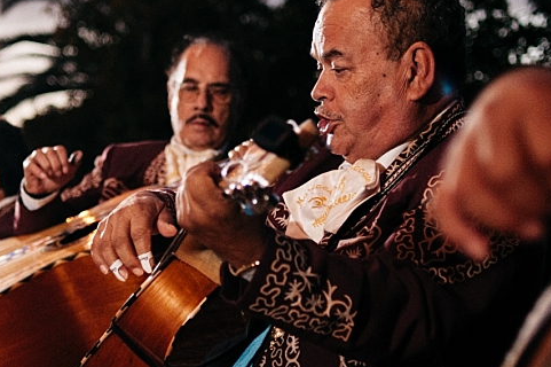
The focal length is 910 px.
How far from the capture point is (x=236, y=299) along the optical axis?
5.37ft

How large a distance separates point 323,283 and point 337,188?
0.56 m

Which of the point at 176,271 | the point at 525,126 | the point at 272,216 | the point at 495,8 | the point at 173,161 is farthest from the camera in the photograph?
the point at 495,8

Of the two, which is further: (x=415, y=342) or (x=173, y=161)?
(x=173, y=161)

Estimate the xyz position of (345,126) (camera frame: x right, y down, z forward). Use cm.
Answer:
(16, -13, 213)

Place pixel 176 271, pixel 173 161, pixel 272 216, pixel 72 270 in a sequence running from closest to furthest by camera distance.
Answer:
1. pixel 176 271
2. pixel 272 216
3. pixel 72 270
4. pixel 173 161

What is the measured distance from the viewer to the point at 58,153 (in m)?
3.74

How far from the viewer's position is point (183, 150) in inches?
148

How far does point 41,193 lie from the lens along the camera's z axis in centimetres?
378

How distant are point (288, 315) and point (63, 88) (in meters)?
16.4

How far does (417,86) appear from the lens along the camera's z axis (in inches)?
81.4

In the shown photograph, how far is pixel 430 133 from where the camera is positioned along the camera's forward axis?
205 cm

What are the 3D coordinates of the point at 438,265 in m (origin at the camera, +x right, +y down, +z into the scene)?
(0.31, 0.16, 1.78)

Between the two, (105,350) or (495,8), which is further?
(495,8)

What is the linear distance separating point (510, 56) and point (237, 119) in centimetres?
970

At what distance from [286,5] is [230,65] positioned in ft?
39.7

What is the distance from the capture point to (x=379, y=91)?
2080 mm

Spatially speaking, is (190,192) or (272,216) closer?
(190,192)

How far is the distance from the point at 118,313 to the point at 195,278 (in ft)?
1.04

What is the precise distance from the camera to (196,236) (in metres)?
1.59

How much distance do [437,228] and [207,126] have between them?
2060 millimetres

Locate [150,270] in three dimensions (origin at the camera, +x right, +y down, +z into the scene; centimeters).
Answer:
(-29, 20, 211)

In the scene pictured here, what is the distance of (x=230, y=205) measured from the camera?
1543mm
